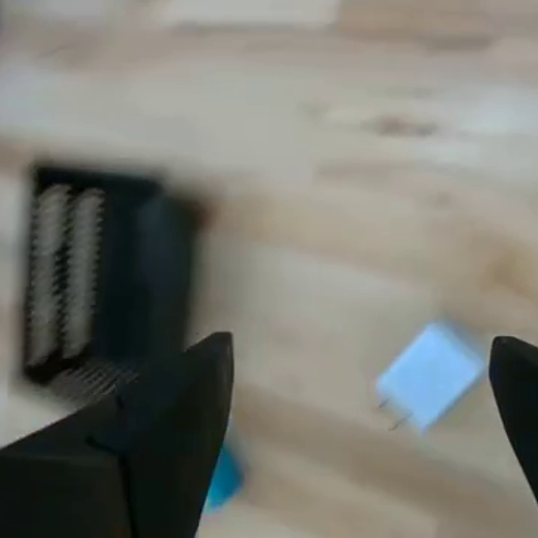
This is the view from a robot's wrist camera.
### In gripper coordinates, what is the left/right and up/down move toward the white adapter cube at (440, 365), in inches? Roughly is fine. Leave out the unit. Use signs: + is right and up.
(2, -3)

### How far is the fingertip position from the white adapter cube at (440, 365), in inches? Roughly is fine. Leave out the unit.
6

